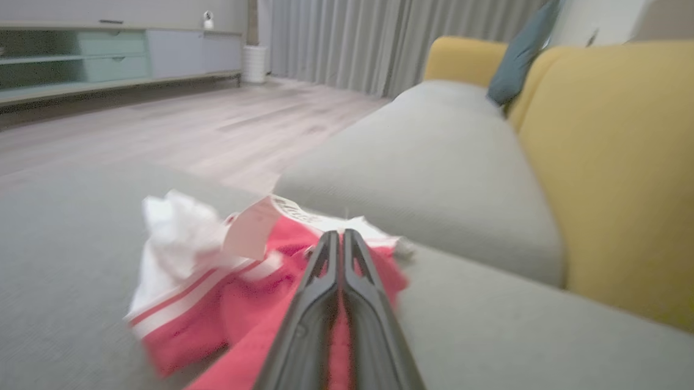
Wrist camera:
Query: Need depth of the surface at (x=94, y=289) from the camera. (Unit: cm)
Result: 24.1
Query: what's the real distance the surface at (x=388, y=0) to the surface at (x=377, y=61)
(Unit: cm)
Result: 59.2
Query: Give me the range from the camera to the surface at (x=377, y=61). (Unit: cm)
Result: 352.2
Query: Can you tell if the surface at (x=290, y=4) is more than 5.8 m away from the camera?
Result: Nope
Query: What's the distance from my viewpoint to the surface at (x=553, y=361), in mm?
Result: 240
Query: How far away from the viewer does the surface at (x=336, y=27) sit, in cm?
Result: 355.9
